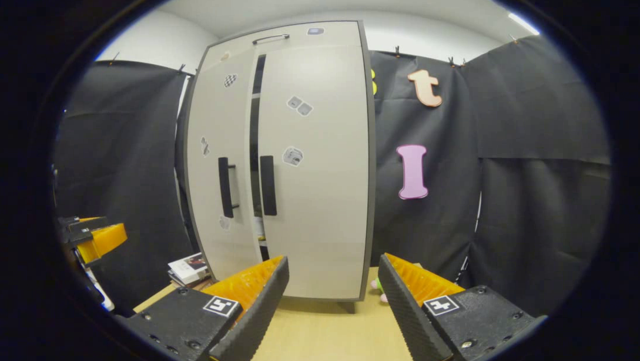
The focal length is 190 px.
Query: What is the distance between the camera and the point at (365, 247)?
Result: 0.430 m
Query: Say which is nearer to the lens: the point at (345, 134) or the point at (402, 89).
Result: The point at (345, 134)
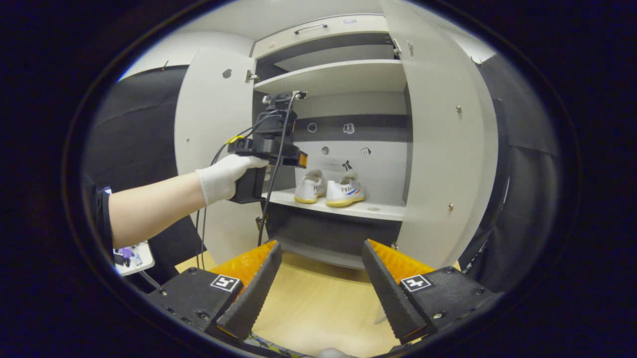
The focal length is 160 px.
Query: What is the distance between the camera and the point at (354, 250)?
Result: 0.498 m
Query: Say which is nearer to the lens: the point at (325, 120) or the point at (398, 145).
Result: The point at (398, 145)
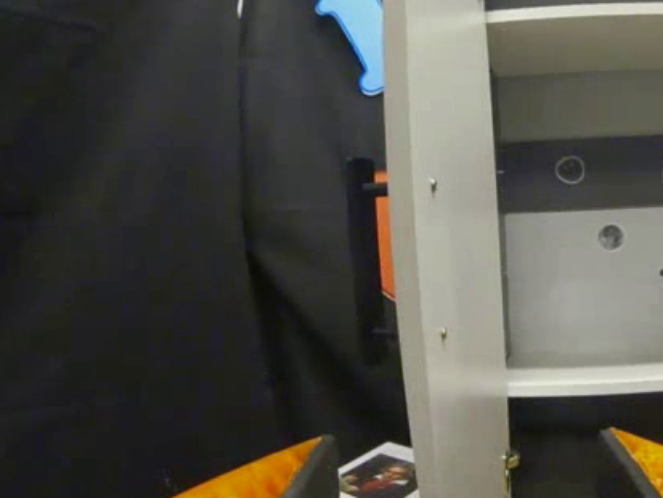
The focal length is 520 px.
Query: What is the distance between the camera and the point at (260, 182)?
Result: 1.043 m
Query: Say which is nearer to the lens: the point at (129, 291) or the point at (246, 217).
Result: The point at (129, 291)
